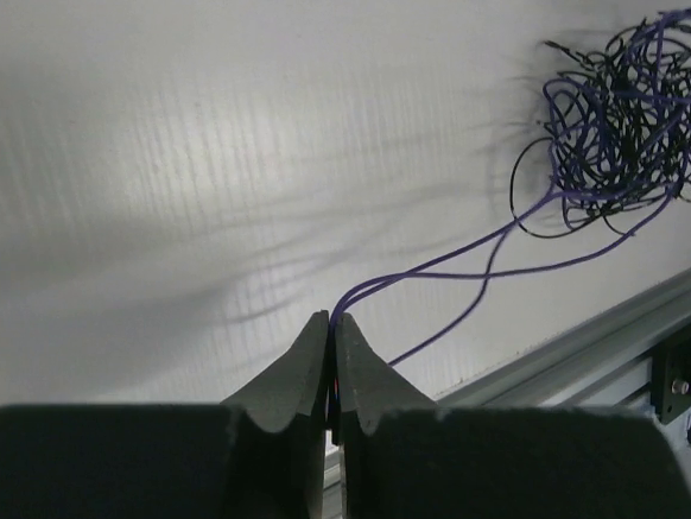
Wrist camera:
If I'm looking through this camera, how far away is the spot at pixel column 170, row 8 (centimetres)? No need to be exact. Digits only.
15
At what distance from the camera does the spot at pixel column 492, row 253 appear (centimetres)? No need to be exact. Digits only.
24
How far does the camera sit from the spot at pixel column 308, row 185 (centimetres)? No need to be exact. Digits only.
18
What's the z-distance of the spot at pixel column 43, row 58 from the camera (centimetres)? No need to be exact. Digits only.
13
Judging from the image, how far is the spot at pixel column 485, row 21 from the spot at pixel column 71, row 64 (centimetres)? No need to be exact. Digits only.
17
In terms of depth, which comes first from the camera: the spot at pixel column 485, row 21 or the spot at pixel column 71, row 64?
spot at pixel column 71, row 64
please estimate depth for the spot at pixel column 395, row 131
Give it in centimetres. No need to be exact. Digits only.
20
